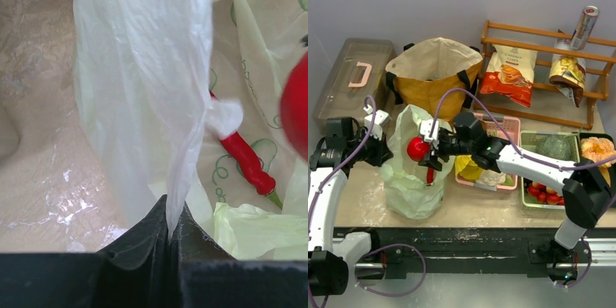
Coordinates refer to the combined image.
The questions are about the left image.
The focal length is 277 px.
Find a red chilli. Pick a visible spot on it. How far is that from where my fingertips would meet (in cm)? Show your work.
Where the fingertips would meet: at (173, 201), depth ≈ 14.8 cm
Red chilli: at (242, 154), depth ≈ 31.8 cm
Ahead = object depth − fingertip depth = 31.8 − 14.8 = 17.0 cm
Right of the fingertips ≈ 7.0 cm
Down from the fingertips ≈ -2.7 cm
Total distance = √(ahead² + right² + down²) = √(17.0² + 7.0² + (-2.7)²) = 18.6 cm
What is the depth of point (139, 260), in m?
0.066
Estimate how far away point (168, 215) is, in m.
0.117
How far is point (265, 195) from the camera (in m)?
0.329
